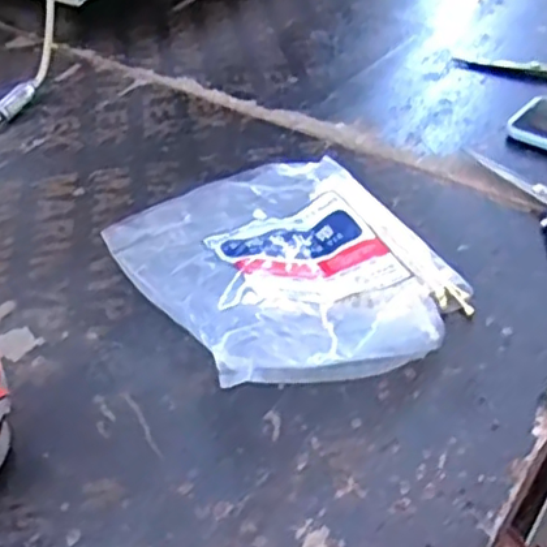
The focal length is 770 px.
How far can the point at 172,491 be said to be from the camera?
435 millimetres

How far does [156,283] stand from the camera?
0.54m

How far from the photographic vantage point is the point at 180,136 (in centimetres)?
71.9

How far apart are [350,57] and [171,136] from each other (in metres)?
0.24

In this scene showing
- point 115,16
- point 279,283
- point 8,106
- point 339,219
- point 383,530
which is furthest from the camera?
point 115,16

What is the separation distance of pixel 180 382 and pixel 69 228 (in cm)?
19.5

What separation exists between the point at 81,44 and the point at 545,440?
66.3 cm

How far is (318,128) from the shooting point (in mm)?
711

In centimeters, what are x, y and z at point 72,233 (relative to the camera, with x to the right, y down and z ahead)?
(-16.1, -3.2, 61.4)

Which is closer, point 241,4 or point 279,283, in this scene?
point 279,283

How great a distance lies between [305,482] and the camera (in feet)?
1.42

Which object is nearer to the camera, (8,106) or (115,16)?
(8,106)

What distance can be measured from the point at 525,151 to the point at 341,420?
341 mm

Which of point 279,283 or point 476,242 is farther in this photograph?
point 476,242

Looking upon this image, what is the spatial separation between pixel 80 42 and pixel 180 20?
5.08 inches

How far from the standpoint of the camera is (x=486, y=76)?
795 millimetres

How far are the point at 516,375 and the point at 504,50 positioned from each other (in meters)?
0.50

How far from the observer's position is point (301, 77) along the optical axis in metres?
0.80

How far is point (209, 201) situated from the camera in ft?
2.03

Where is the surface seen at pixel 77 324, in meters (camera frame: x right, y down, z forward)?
(-0.136, 0.036, 0.537)

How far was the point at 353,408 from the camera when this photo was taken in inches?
18.53

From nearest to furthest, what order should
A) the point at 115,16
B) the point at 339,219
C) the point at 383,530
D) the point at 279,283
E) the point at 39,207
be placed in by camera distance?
the point at 383,530, the point at 279,283, the point at 339,219, the point at 39,207, the point at 115,16

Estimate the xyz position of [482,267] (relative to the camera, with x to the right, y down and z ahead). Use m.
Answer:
(0.152, -0.004, 0.557)
